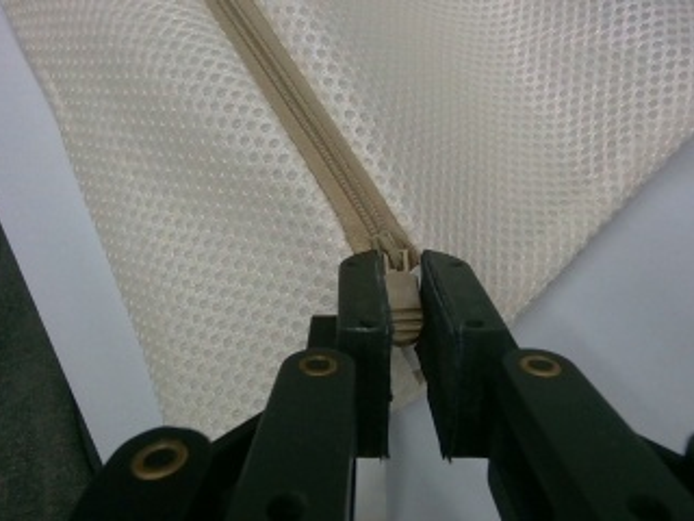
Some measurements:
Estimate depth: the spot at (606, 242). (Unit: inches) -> Close to 5.4 inches.
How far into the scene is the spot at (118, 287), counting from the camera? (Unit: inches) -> Estimated at 5.6 inches.
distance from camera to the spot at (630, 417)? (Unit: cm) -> Estimated at 12.1 centimeters.
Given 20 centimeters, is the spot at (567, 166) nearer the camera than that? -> yes
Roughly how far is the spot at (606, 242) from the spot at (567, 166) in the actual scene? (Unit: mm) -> Just about 26 millimeters.
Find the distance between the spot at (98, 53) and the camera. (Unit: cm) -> About 14.8 centimeters.
